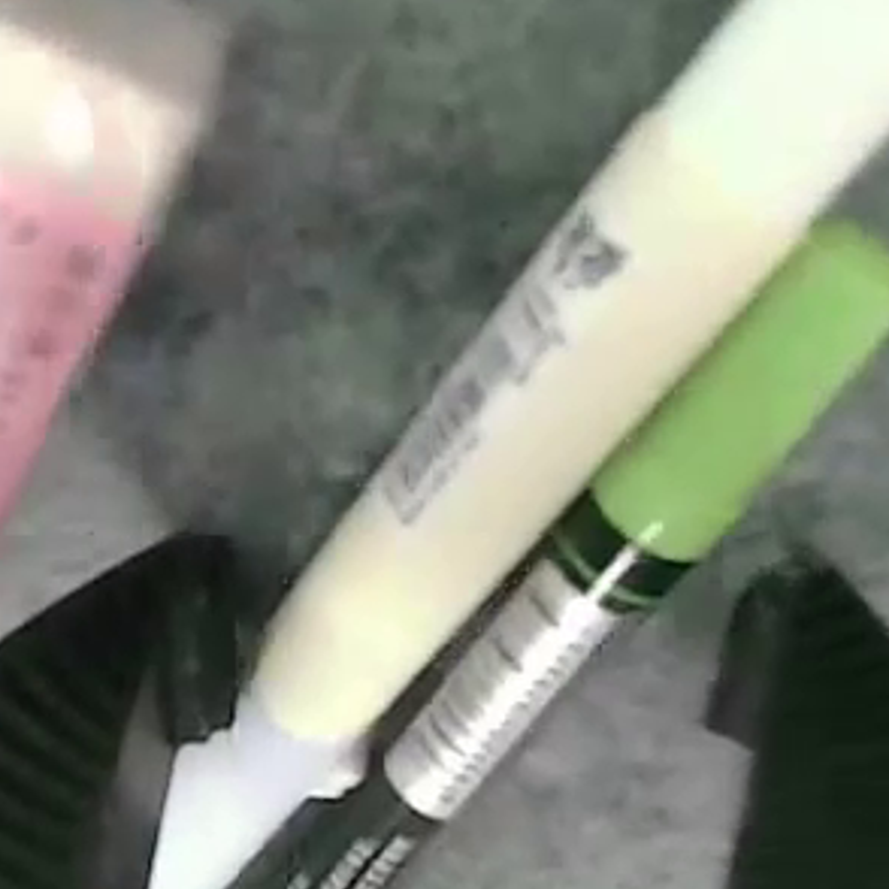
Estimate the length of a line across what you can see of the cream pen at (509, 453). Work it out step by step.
Physical span ≈ 1.3 cm
Opposite edges: (436, 391), (567, 503)
Span in the image = √((567 − 436)² + (503 − 391)²) = 172 px
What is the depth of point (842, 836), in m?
0.090
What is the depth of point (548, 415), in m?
0.099
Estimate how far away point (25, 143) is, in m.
0.085
